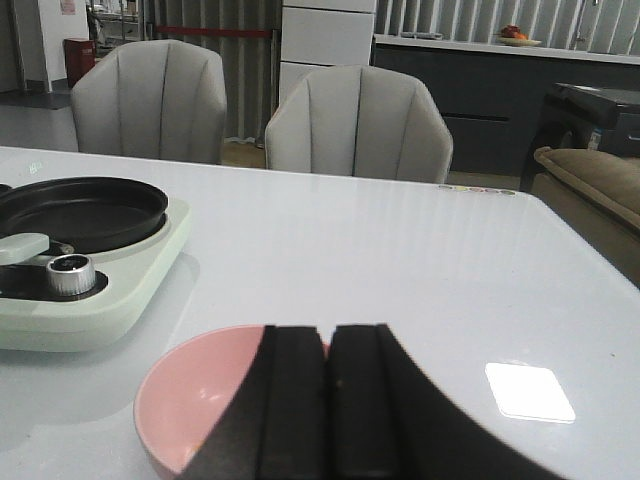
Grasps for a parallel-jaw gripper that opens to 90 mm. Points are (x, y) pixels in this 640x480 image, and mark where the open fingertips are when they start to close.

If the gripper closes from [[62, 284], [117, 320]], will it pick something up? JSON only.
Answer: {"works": false, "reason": "finger_hits_object"}

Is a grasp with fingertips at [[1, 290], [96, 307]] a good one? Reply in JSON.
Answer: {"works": false, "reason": "misses"}

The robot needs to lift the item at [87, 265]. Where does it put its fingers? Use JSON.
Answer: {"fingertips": [[32, 287], [110, 275]]}

